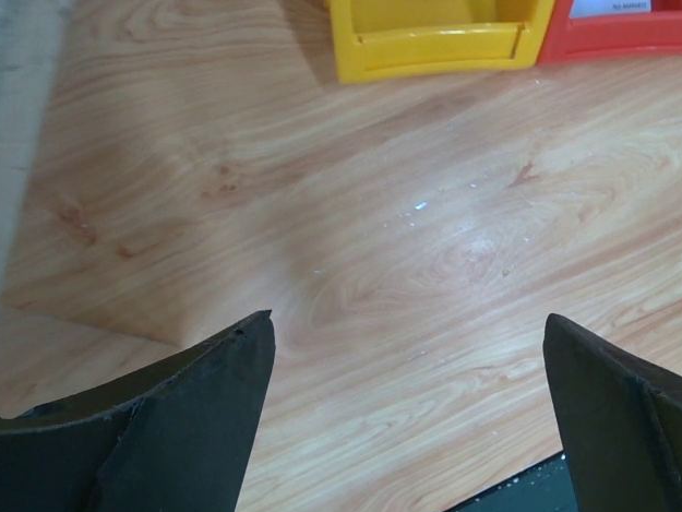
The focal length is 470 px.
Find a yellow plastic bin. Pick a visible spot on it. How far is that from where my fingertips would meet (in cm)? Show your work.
Where the fingertips would meet: pixel (407, 322), depth ≈ 14.9 cm
Yellow plastic bin: pixel (398, 37), depth ≈ 25.3 cm
Forward = object depth - fingertip depth = 25.3 - 14.9 = 10.4 cm
Right of the fingertips ≈ -0.6 cm
Down from the fingertips ≈ -14.1 cm
Straight-line distance = sqrt(forward^2 + right^2 + down^2) = sqrt(10.4^2 + (-0.6)^2 + (-14.1)^2) = 17.5 cm
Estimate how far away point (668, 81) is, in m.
0.333
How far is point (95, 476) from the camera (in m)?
0.065
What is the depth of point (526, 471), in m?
0.353
